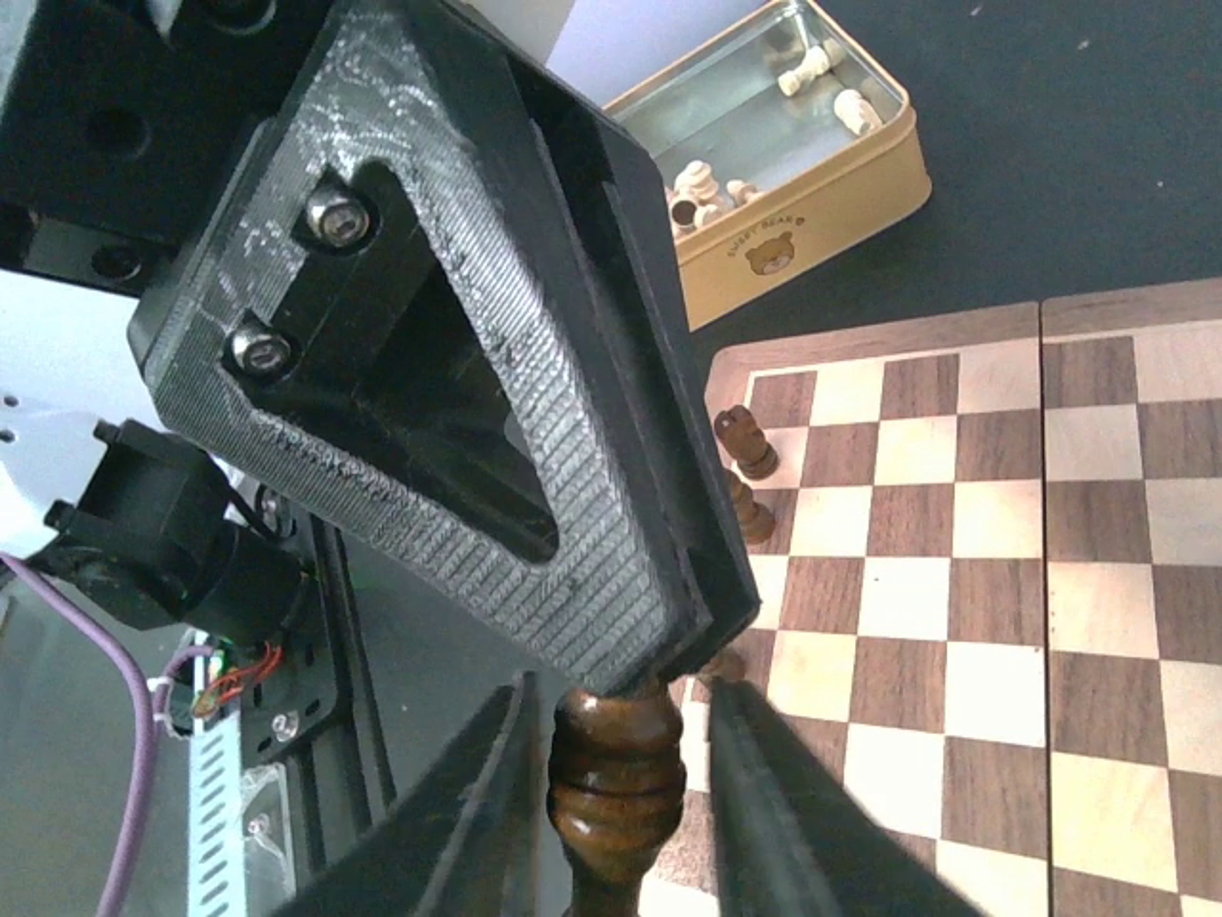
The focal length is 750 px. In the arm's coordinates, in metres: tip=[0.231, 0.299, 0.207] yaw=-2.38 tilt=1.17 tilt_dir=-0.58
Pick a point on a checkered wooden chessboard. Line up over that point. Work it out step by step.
Checkered wooden chessboard: at (986, 635)
Where the gripper would land: (624, 720)
Offset right in the picture ≈ 0.044 m
Offset up in the picture ≈ 0.072 m
Picture right, in the arm's axes = (cos(yaw), sin(yaw)) = (cos(-2.38), sin(-2.38)) = (-0.724, -0.690)
Picture up, in the arm's axes = (-sin(yaw), cos(yaw)) = (0.690, -0.724)
Move = offset right × picture right + offset up × picture up = 0.044 × (-0.724, -0.690) + 0.072 × (0.690, -0.724) = (0.018, -0.082) m
Target = tip + move = (0.231, 0.299) + (0.018, -0.082) = (0.249, 0.217) m
Length of the move = √(0.018² + (-0.082)²) = 0.084 m
Lined up to begin with (within 0.02 m)? 0.084 ≥ 0.02, so no
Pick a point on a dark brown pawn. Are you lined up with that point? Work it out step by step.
Dark brown pawn: at (736, 428)
Where the gripper would land: (624, 720)
Offset right in the picture ≈ -0.020 m, after correcting for the viewing angle (in raw pixels, the point is right of the landing spot)
Offset up in the picture ≈ 0.160 m
Picture right, in the arm's axes = (cos(yaw), sin(yaw)) = (cos(-2.38), sin(-2.38)) = (-0.724, -0.690)
Picture up, in the arm's axes = (-sin(yaw), cos(yaw)) = (0.690, -0.724)
Move = offset right × picture right + offset up × picture up = -0.020 × (-0.724, -0.690) + 0.160 × (0.690, -0.724) = (0.125, -0.102) m
Target = tip + move = (0.231, 0.299) + (0.125, -0.102) = (0.356, 0.197) m
Length of the move = √(0.125² + (-0.102)²) = 0.161 m
Lined up (within 0.02 m)? 0.161 ≥ 0.02, so no
